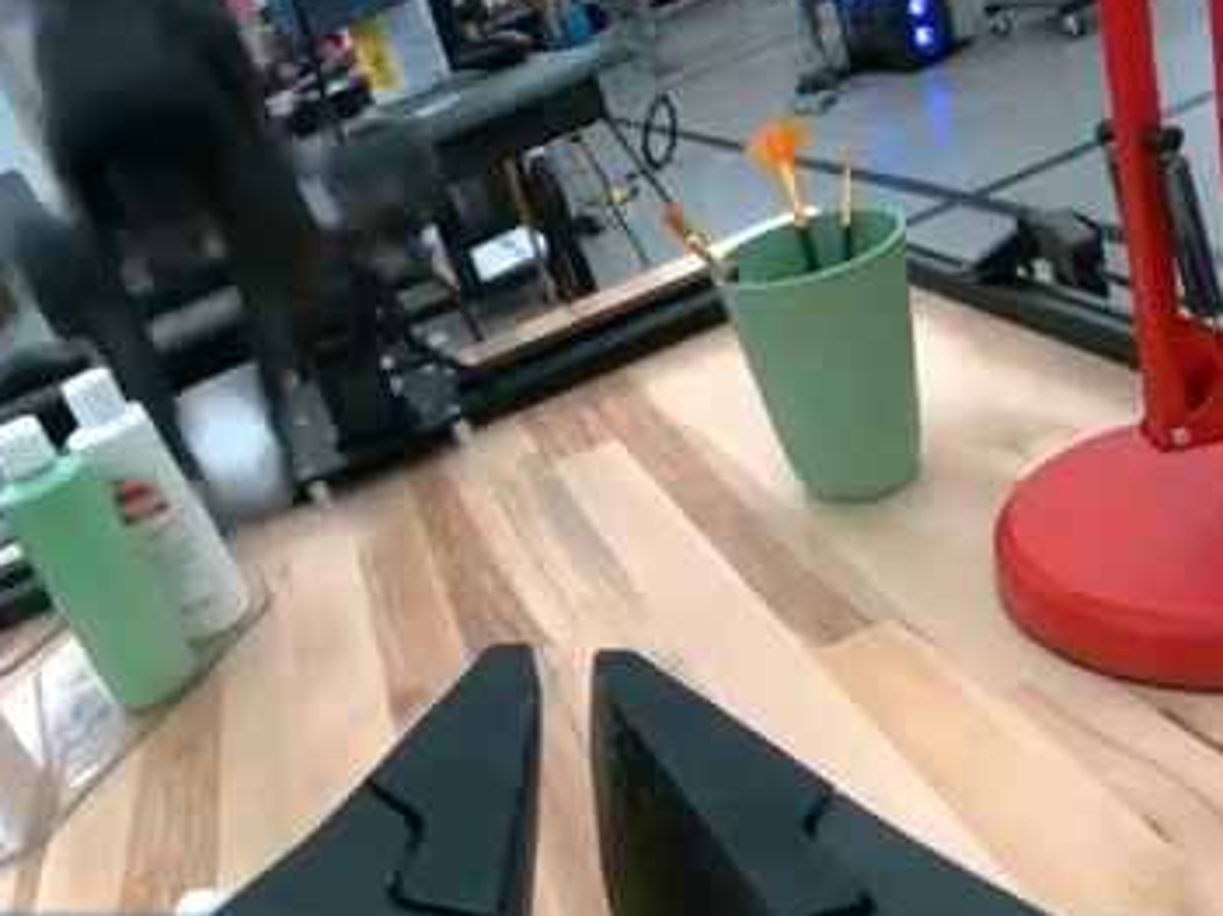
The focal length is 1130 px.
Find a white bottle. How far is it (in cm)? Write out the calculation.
Position in the image: (116, 444)
Edge pixels: (73, 377), (235, 625)
Apparent size = √((235 - 73)² + (625 - 377)²) = 296 px
True size ≈ 16.7 cm
Distance from the camera = focal length · true size / apparent size = 1130 · 16.7 / 296 = 63.8 cm
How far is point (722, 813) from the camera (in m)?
0.071
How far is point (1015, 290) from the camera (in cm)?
64.6
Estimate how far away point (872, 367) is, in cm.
50.7
